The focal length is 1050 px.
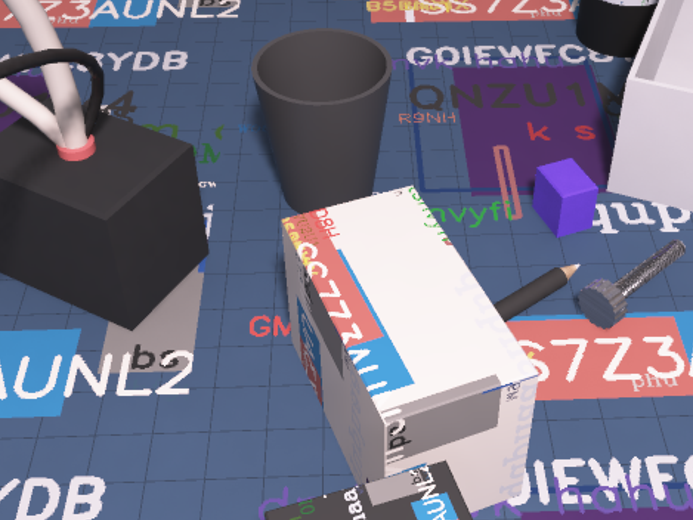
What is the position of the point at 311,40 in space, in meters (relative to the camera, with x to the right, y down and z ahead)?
(-0.020, -0.122, 0.582)

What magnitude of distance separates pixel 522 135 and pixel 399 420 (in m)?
0.307

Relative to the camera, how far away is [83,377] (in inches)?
20.27

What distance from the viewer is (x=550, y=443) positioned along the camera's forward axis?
47.7 centimetres

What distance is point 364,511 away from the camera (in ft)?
1.216

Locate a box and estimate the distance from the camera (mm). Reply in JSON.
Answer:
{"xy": [407, 347], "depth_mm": 412}

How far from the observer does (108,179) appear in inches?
19.74

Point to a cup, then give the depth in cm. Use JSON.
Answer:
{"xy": [324, 135], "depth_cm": 54.3}

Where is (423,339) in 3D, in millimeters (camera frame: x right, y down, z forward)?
(30, 31, 416)

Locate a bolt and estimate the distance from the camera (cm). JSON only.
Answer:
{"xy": [609, 297], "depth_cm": 51.2}

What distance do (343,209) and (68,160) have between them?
14.0 centimetres

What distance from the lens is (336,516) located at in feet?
1.213

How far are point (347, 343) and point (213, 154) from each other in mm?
259

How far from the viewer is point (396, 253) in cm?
45.2

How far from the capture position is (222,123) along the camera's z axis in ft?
2.178

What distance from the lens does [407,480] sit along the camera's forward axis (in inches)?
14.93

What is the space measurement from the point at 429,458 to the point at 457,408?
0.028m
